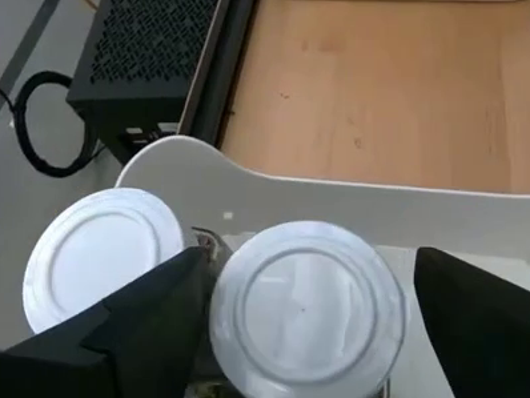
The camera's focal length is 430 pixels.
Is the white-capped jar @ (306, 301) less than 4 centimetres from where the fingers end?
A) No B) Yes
B)
